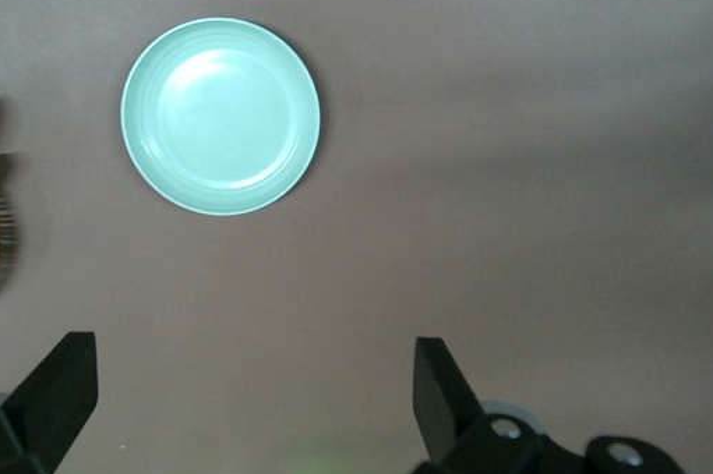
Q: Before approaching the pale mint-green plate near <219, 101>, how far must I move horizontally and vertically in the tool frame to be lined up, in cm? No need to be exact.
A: 6 to the left; 9 up
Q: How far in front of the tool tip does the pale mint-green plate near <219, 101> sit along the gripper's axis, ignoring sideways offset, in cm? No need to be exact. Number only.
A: 40
